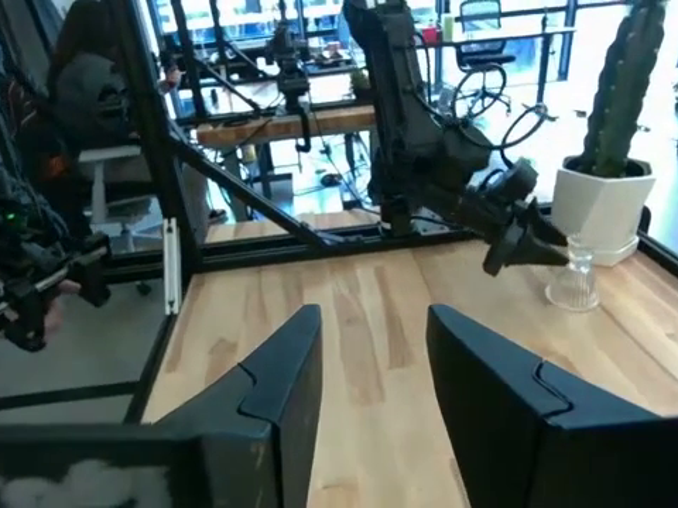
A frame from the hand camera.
[request] At what distance from the camera does the point at (488, 384) appear?
a) 13 cm b) 7 cm
[reply] b)
[request] 100 cm — is the point at (267, 205) closer than that to the camera?
a) No b) Yes
[reply] b)
[request] What's the 3D distance the point at (126, 68) to the point at (625, 209)?
a) 72 cm b) 35 cm
[reply] a)
[request] What's the z-distance of the point at (524, 343) from the camera?
a) 57 cm b) 118 cm
[reply] a)
[request] Between the point at (126, 68) and the point at (473, 265), what's closest to the camera?
a) the point at (473, 265) b) the point at (126, 68)
[reply] b)
[request] Report the depth value at the point at (608, 223).
a) 34 cm b) 18 cm c) 66 cm d) 128 cm
[reply] c)
